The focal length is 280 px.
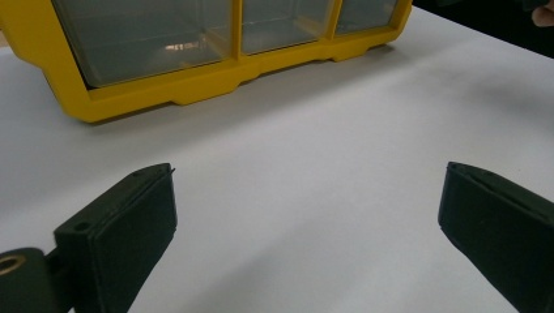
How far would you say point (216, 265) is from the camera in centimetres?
14.6

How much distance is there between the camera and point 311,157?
0.699 ft

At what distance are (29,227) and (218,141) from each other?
11.8 cm

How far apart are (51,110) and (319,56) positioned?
24.9 centimetres

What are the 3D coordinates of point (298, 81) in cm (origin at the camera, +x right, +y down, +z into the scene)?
(2.2, -7.7, 29.0)

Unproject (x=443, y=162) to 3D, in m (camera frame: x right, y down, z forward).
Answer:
(0.135, 0.005, 0.229)

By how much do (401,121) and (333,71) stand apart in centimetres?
9.9

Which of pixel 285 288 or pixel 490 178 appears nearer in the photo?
pixel 490 178

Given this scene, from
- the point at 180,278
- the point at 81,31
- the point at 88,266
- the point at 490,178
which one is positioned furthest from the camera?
the point at 81,31

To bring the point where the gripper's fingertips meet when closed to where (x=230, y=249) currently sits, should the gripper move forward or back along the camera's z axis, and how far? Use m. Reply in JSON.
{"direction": "forward", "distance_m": 0.040}

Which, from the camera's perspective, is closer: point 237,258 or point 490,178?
point 490,178

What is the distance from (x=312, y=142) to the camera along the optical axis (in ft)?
0.737

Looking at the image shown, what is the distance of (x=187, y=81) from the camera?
0.731 feet

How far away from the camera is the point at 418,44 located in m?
0.412

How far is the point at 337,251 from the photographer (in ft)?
0.526

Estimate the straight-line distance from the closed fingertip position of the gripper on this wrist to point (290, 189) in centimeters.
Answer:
7.6

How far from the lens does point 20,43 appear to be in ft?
0.480

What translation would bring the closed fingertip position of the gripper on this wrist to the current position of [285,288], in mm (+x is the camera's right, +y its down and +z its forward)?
(-5, 59, 28)

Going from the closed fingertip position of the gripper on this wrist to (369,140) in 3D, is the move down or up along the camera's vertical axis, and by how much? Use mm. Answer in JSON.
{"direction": "up", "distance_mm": 21}

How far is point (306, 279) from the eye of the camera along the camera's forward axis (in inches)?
5.77

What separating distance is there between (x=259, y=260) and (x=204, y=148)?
3.66 inches

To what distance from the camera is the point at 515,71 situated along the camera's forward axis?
1.264ft

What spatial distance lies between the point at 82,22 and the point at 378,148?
219 mm

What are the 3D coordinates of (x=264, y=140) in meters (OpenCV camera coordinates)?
(-0.010, -0.013, 0.220)

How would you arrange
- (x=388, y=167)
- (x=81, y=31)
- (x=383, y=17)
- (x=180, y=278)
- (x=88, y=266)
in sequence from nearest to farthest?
(x=88, y=266)
(x=180, y=278)
(x=81, y=31)
(x=388, y=167)
(x=383, y=17)

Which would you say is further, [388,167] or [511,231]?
[388,167]

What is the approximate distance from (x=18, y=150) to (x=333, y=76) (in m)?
0.275
